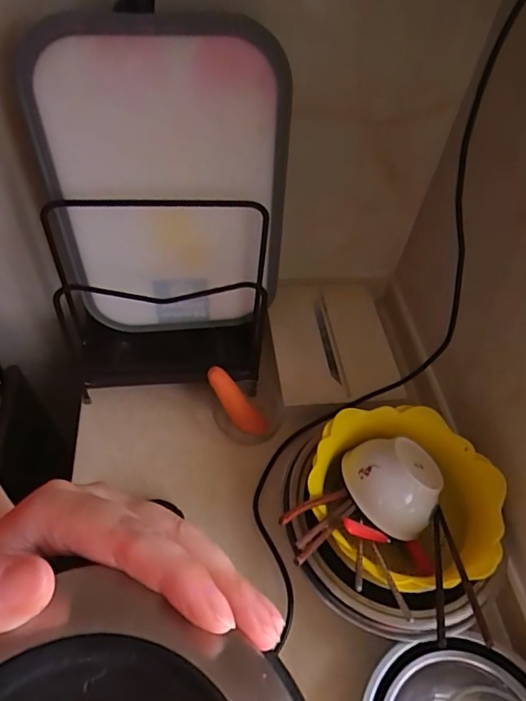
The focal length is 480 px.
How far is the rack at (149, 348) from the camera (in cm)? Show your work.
Edges: (53, 300), (267, 300)
Actual size ≈ 28.4 cm
Apparent size = 267 − 53 = 214 px
Depth = focal length × actual size / apparent size = 480 × 28.4 / 214 = 63.7 cm
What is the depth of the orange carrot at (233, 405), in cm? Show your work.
Edges: (208, 372), (262, 435)
Actual size ≈ 12.2 cm
Apparent size = √((262 − 208)² + (435 − 372)²) = 83 px
Depth = focal length × actual size / apparent size = 480 × 12.2 / 83 = 70.6 cm
